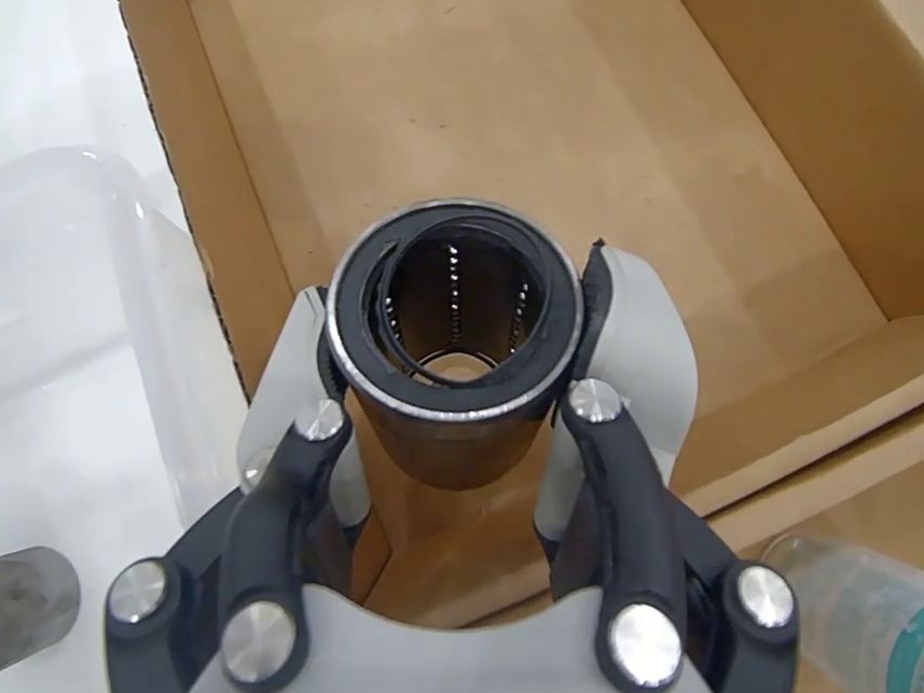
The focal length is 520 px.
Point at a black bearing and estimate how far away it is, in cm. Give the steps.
Position in the image: (451, 445)
Endpoints: (358, 395), (576, 273)
Size in the image = √((576 − 358)² + (395 − 273)²) = 250 px
Actual size ≈ 5.1 cm
Depth = focal length × actual size / size in the image = 520 × 5.1 / 250 = 10.6 cm
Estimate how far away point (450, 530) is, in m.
0.178
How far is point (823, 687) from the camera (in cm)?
16.4
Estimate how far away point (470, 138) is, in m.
0.213
